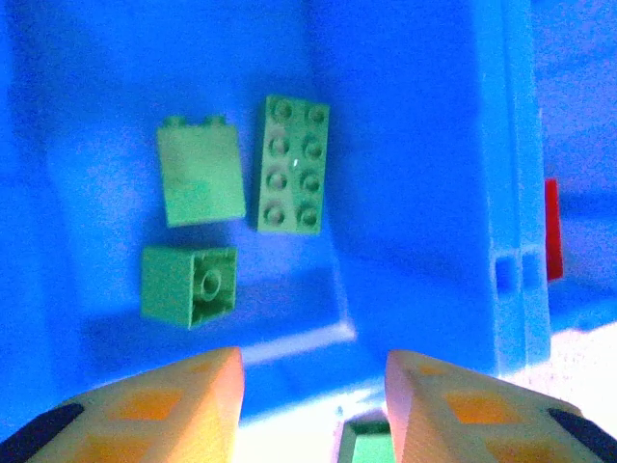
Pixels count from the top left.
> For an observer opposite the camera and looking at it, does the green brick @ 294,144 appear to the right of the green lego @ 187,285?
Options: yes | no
no
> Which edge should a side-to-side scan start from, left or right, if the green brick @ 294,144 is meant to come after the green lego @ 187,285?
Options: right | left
left
